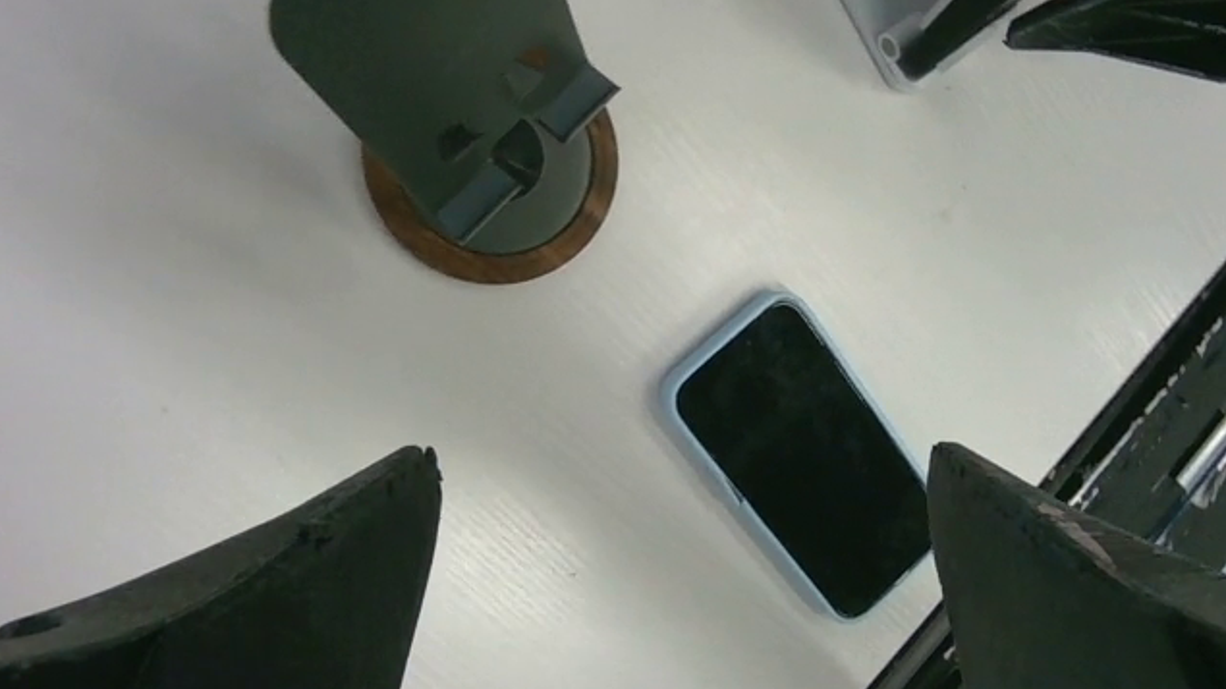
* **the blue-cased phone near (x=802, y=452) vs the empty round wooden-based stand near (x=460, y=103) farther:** blue-cased phone
